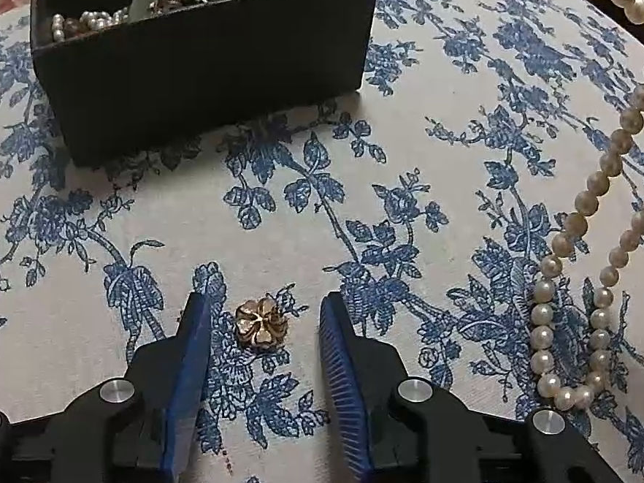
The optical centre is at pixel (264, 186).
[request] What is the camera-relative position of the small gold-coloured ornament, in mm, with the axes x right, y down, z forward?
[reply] -2, 38, 125
